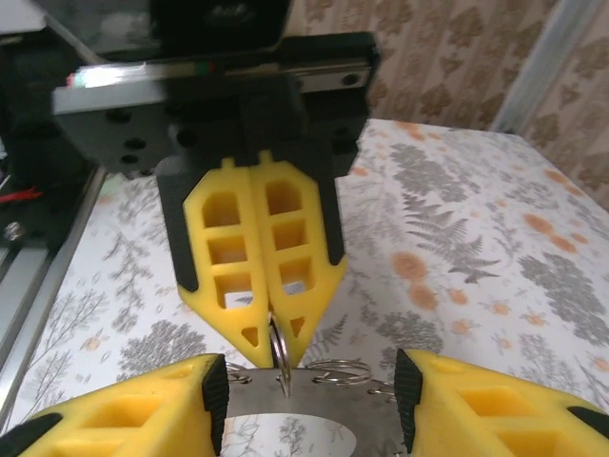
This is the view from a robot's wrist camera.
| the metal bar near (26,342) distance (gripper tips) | 267 mm |
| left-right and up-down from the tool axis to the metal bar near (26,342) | left 201 mm, down 113 mm |
